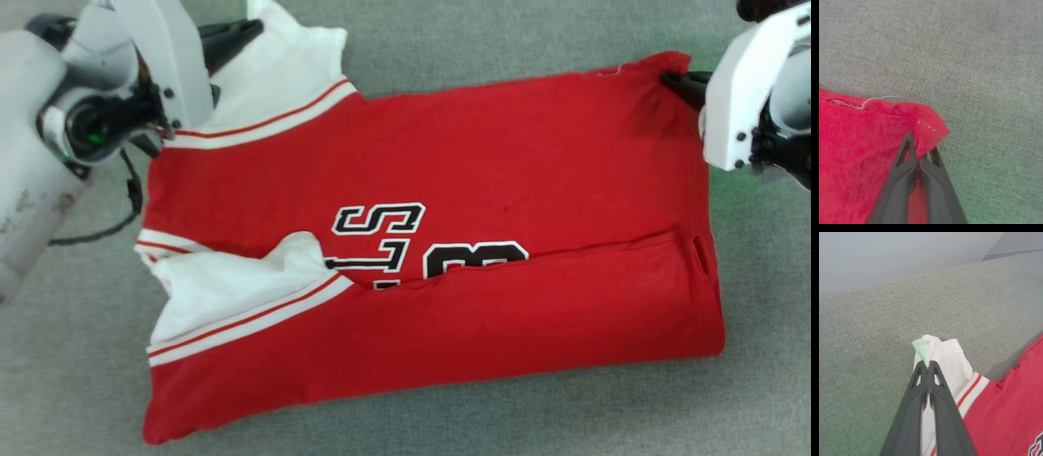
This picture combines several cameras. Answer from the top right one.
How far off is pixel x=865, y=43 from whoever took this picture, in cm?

Somewhere near 13.5 centimetres.

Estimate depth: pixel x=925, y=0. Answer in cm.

Pixel x=925, y=0 sits about 14.7 centimetres away.

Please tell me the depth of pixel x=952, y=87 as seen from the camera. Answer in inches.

Approximately 5.1 inches.

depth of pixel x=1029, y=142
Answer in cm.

Estimated at 12.1 centimetres.

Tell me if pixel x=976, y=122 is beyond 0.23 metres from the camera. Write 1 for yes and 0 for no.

0

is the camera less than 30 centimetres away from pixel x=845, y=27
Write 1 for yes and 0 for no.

1

